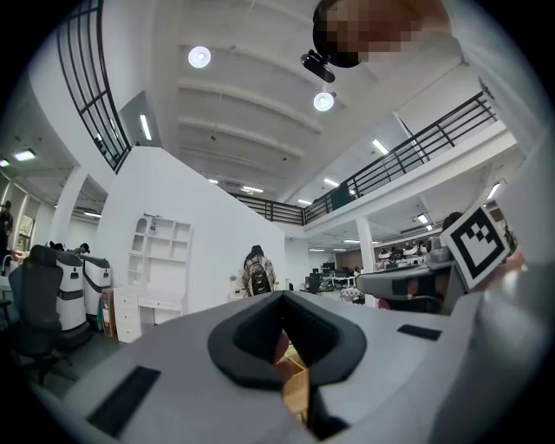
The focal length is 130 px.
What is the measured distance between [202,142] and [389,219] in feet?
26.20

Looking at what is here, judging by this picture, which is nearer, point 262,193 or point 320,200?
point 320,200

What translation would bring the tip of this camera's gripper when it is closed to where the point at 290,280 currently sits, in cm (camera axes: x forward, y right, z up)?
(527.3, 45.2, -243.9)

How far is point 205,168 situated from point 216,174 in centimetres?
70.7

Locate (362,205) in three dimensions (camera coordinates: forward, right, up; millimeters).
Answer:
(2994, 2126, 460)

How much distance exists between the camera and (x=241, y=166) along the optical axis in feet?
20.58

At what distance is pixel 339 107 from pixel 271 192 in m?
5.69

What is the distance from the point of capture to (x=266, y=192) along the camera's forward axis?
803.5 centimetres

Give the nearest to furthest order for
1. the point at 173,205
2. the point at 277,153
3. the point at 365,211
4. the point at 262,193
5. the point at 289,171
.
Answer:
the point at 173,205, the point at 365,211, the point at 277,153, the point at 289,171, the point at 262,193

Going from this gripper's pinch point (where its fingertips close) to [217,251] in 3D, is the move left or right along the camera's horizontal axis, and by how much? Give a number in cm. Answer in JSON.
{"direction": "left", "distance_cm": 111.8}

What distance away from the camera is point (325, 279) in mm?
6840

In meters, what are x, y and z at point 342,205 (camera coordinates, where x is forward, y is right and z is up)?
(3.777, 1.954, 0.555)

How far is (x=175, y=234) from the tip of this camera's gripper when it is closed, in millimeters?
2472

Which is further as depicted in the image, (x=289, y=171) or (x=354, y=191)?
(x=289, y=171)

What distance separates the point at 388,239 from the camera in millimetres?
5970

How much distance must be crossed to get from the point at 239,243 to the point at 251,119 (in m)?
4.66

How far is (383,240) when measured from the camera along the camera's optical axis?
20.271ft

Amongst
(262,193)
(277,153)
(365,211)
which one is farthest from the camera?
(262,193)

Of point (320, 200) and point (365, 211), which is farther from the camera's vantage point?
point (320, 200)

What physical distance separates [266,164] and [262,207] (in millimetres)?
2796

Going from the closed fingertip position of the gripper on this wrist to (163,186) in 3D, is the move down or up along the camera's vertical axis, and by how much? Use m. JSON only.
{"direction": "up", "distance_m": 0.767}

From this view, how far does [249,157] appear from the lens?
18.908ft

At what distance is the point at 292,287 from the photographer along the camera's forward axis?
16.459ft

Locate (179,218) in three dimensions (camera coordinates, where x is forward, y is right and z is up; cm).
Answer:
(199.5, -178.1, 7.3)

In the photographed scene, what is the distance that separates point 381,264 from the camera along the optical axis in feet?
8.00

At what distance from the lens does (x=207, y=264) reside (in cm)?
203.1

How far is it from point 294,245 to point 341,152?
4.35 meters
